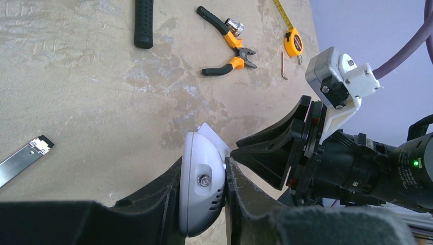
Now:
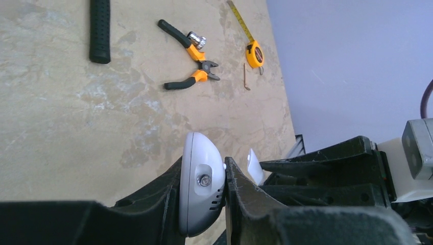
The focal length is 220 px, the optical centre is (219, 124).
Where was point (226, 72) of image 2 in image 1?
[264, 60]
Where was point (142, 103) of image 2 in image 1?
[181, 88]
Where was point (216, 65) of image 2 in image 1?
[253, 52]
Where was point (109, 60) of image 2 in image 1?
[151, 46]
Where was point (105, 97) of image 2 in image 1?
[147, 81]
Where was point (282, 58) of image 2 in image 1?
[323, 47]
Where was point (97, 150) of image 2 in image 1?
[139, 130]
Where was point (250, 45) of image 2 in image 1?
[289, 32]
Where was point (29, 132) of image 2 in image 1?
[83, 110]
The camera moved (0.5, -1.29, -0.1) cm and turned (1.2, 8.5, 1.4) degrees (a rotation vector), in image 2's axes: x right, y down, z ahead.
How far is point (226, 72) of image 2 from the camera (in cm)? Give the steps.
In image 1: (264, 60)
Lens distortion: small
Corrected for the turn = (264, 60) rotated by (-1.2, -8.5, -1.4) degrees = (229, 65)
Shift in y = 65 - 72 = -7 px, too small to triangulate
Depth ≈ 45.0 cm
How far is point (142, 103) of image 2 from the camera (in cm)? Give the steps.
In image 1: (181, 88)
Lens distortion: small
Corrected for the turn = (181, 88) rotated by (-1.2, -8.5, -1.4) degrees = (146, 93)
Shift in y = 93 - 103 = -10 px
Pixels from centre = 93 - 124 = -31 px
Depth = (focal length · move down - pixels from centre · move ahead) / shift = (220 · (-1.29) - (-31) · (-0.1)) / (-10) = (-283.8 - 3.1) / (-10) = -286.9 / (-10) = 28.7 cm
